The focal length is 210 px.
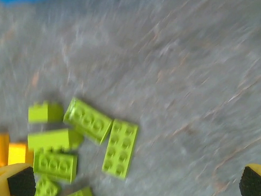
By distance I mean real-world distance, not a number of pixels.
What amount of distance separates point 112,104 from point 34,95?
13.0 cm

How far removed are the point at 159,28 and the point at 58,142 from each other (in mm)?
186

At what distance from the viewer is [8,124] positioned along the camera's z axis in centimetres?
33.1

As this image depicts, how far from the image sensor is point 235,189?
213 millimetres

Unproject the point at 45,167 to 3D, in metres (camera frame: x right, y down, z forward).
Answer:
(-0.116, 0.094, 0.289)

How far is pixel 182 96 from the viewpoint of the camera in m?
0.239

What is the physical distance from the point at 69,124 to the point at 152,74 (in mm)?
126

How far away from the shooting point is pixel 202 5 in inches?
9.39

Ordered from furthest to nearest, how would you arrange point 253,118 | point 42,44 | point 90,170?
point 42,44 > point 90,170 > point 253,118

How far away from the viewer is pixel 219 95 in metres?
0.225

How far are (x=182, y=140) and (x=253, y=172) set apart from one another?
6.07 inches

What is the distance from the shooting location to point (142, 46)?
0.858 feet

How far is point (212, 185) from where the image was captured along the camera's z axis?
221 mm

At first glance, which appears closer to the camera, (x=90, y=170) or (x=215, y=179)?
(x=215, y=179)

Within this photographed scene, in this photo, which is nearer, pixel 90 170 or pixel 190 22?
pixel 190 22

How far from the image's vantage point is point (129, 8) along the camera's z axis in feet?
0.892

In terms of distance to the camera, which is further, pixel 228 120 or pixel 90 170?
pixel 90 170

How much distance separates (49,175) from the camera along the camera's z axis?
0.283 meters

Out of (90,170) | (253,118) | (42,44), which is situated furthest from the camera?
(42,44)

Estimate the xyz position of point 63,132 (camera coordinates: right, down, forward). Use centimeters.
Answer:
(-8.0, 4.2, 25.5)

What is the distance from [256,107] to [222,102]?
3.3 centimetres

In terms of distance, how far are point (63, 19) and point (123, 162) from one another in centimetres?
22.1

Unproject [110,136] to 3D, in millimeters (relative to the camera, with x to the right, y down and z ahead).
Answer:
(-24, 47, 258)
